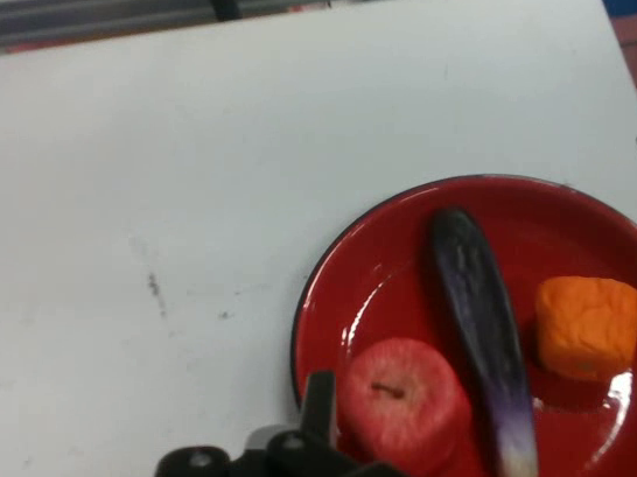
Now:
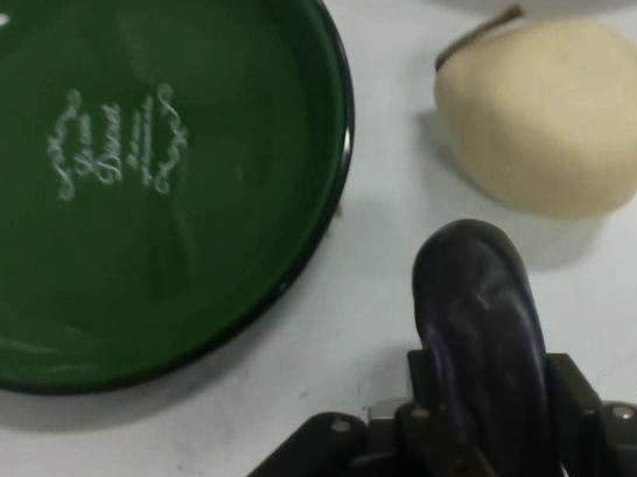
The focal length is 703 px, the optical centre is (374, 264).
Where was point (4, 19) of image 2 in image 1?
out of view
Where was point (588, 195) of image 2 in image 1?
out of view
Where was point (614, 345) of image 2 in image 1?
out of view
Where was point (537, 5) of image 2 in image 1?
out of view
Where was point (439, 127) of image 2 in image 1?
out of view
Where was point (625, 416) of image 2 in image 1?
on the gripper
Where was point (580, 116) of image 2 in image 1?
out of view
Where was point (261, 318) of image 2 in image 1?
out of view
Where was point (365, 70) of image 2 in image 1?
out of view
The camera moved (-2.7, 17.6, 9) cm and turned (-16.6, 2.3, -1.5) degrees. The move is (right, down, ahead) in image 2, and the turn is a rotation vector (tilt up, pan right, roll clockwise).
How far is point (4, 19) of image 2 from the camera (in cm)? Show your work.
Same point in image 1: out of view, so can't triangulate
Depth ≈ 32.9 cm
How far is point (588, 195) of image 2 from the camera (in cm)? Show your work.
Same point in image 1: out of view, so can't triangulate
Depth ≈ 25.8 cm
